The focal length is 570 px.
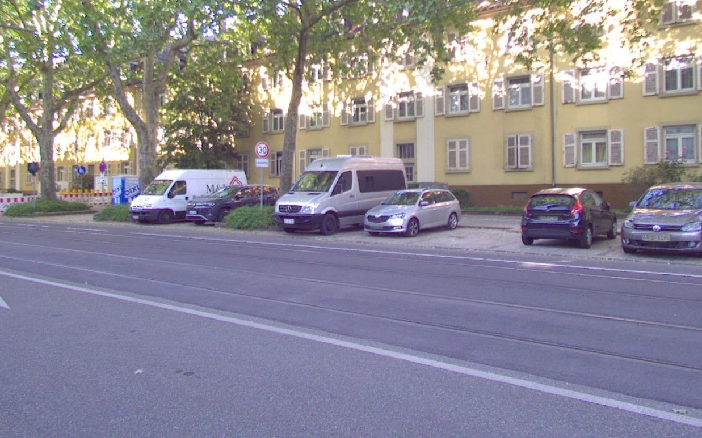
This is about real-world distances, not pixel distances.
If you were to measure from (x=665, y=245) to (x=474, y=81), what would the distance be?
739 inches

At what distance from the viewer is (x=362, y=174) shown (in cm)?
1990

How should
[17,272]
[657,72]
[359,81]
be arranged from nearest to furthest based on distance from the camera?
1. [17,272]
2. [657,72]
3. [359,81]

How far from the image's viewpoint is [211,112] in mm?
37423

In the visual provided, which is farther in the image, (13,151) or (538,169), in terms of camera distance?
(13,151)

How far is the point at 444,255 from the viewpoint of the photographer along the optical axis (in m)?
12.4

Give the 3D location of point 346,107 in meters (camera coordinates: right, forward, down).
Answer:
(-0.27, 34.51, -6.70)

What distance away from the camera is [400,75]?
32.0 meters

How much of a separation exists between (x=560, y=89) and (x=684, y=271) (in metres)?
18.9

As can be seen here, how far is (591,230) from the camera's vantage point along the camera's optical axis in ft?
45.7

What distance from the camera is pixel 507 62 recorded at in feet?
92.4

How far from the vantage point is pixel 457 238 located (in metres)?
17.4

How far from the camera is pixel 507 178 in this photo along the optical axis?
93.6 feet

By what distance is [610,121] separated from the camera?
25405 millimetres

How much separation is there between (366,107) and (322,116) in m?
3.52

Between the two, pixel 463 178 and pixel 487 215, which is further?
pixel 463 178

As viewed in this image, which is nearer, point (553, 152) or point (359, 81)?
point (553, 152)

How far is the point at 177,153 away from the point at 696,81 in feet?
96.0

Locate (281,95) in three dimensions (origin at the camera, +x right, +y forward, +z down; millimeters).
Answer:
(-4746, 37963, -8183)

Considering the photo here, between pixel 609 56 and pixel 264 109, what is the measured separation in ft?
73.7

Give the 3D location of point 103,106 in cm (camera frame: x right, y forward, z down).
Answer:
(-2289, 5127, -1011)

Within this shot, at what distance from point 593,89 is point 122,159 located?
3924 cm

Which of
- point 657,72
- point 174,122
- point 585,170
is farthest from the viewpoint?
point 174,122
